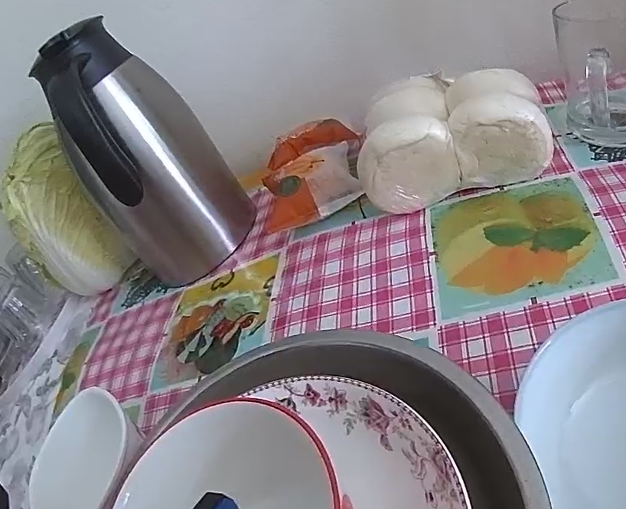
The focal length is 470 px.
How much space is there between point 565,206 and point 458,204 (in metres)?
0.084

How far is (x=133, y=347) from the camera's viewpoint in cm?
43.4

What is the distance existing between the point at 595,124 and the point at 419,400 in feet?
0.959

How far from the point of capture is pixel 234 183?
0.478m

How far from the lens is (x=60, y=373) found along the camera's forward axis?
497 millimetres

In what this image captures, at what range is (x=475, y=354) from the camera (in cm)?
25.4

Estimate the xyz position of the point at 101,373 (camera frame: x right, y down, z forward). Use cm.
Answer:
(-22.0, 10.5, 43.4)

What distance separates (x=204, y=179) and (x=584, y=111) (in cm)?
34.0

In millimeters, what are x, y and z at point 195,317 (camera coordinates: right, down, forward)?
(-108, 52, 417)

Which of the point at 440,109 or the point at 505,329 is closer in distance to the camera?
the point at 505,329

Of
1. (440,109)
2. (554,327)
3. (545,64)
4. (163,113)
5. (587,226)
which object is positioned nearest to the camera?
(554,327)

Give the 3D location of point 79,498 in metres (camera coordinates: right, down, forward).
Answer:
(-0.196, 0.172, 0.304)

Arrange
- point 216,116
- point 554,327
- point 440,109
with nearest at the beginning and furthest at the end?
point 554,327 < point 440,109 < point 216,116

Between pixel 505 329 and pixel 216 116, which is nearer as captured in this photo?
pixel 505 329

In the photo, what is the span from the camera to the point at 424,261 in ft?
1.063

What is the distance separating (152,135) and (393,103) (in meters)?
0.207

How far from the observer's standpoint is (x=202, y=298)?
0.435m

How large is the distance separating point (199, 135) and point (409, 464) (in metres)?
0.363

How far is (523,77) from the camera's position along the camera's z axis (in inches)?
13.67

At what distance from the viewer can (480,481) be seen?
0.147 metres

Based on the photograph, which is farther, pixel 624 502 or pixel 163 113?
pixel 163 113

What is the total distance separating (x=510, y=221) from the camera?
1.023 feet

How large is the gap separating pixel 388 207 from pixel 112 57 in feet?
0.933
